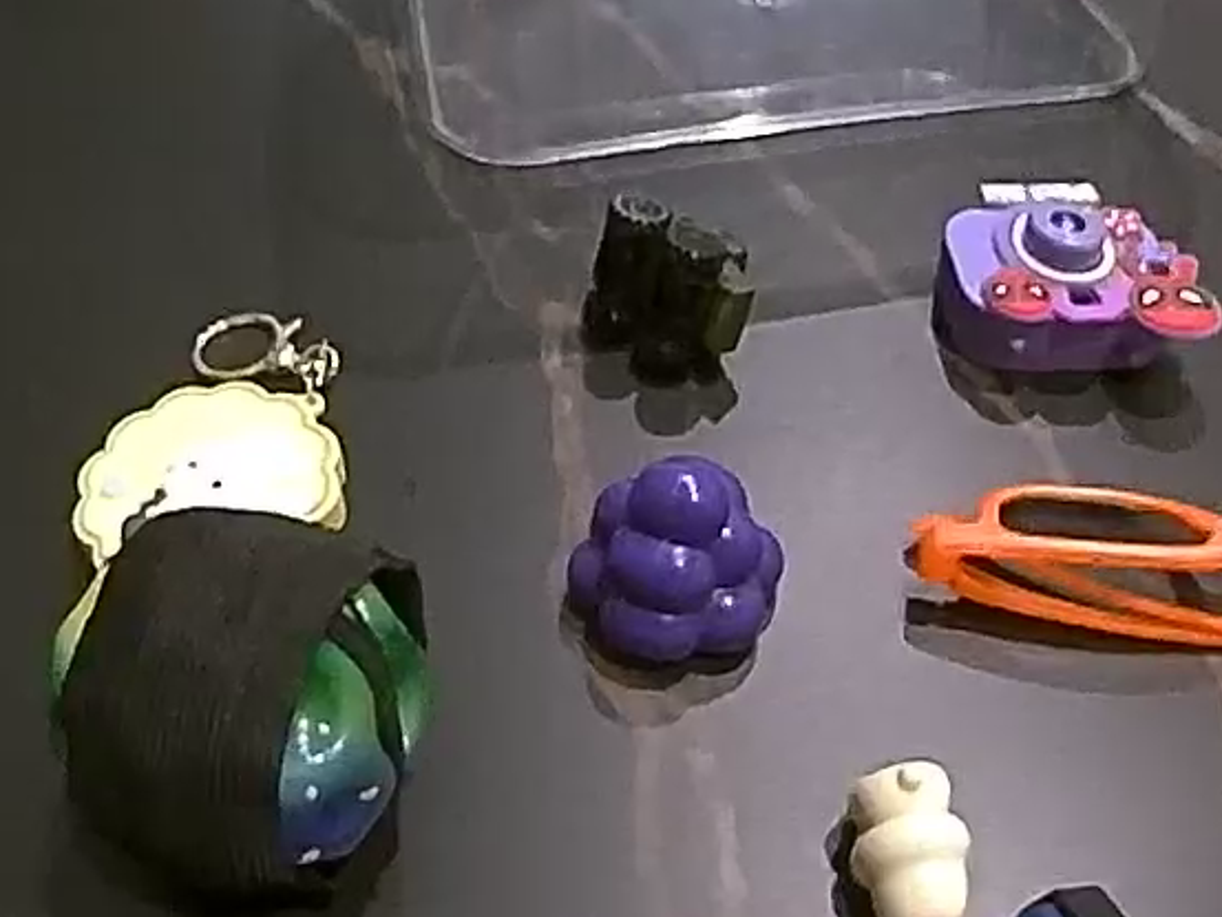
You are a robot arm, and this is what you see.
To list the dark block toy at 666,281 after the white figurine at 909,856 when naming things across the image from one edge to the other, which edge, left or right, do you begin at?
Right.
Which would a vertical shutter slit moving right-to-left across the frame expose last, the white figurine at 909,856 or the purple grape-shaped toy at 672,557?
The purple grape-shaped toy.
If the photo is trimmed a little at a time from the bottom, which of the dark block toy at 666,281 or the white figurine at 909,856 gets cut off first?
The white figurine.
